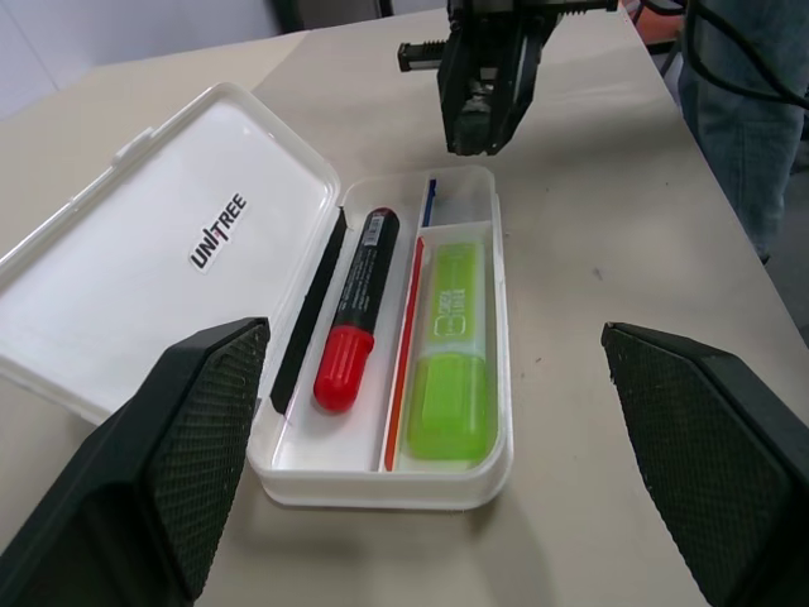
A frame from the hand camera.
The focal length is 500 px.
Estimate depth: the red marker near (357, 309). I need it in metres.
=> About 0.212 m
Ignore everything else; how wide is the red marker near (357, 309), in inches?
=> About 0.7 in
